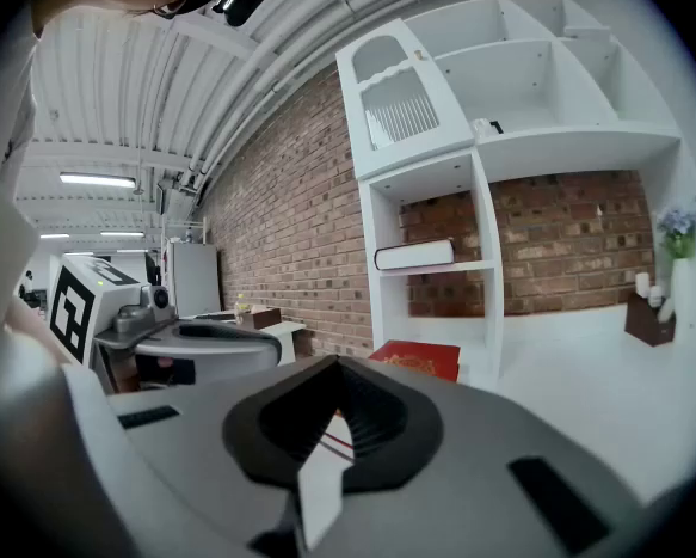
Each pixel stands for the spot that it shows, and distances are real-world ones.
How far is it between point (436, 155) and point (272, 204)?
1.153m

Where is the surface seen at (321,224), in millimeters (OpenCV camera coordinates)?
(-140, -292, 926)

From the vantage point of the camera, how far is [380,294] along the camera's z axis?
0.438 m

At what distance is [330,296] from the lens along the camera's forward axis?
0.933 metres

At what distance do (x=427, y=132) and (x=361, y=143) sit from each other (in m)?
0.177

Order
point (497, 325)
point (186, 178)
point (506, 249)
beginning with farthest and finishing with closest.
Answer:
point (186, 178), point (506, 249), point (497, 325)

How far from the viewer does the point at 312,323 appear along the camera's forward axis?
1.030m

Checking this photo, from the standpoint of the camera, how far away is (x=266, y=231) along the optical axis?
1230mm

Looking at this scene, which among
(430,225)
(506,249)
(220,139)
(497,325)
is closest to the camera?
(497,325)

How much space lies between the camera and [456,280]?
1.922 ft

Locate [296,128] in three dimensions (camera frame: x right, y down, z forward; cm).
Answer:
(-35.3, -103.6, 98.9)

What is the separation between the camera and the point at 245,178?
142.5 centimetres

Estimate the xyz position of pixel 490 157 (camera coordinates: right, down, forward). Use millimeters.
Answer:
(337, -282, 308)

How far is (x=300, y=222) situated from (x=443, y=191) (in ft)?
2.601

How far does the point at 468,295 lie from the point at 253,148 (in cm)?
197.6

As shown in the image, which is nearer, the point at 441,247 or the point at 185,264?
the point at 441,247

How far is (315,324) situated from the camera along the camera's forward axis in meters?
1.013

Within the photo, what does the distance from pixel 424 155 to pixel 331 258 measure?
0.652 meters

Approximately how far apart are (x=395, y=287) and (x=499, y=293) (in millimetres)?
278

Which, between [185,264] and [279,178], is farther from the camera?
[185,264]

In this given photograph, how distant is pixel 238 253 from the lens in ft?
5.090

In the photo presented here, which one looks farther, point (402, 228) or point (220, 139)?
point (220, 139)

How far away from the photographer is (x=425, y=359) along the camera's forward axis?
12.41 inches
